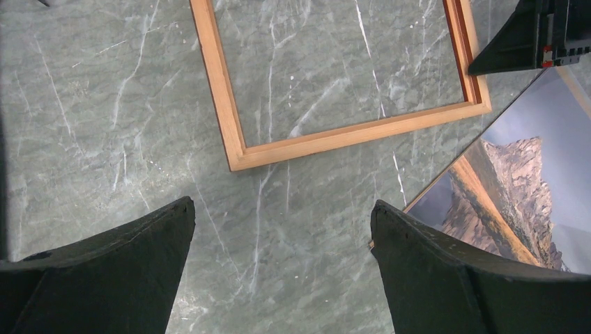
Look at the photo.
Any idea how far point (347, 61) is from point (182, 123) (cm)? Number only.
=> 19.3
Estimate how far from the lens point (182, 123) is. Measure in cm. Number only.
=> 28.6
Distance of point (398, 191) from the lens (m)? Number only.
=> 0.353
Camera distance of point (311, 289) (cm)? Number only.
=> 31.7
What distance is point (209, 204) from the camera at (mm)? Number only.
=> 290
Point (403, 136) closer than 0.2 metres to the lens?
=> No.
